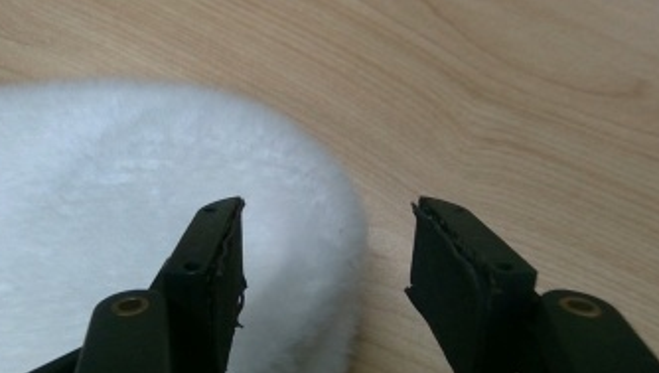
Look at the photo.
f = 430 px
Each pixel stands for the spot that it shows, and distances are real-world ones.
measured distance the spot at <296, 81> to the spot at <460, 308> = 0.117 m
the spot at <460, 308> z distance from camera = 0.079 m
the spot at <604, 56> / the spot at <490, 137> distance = 0.055 m
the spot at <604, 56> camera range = 0.174 m
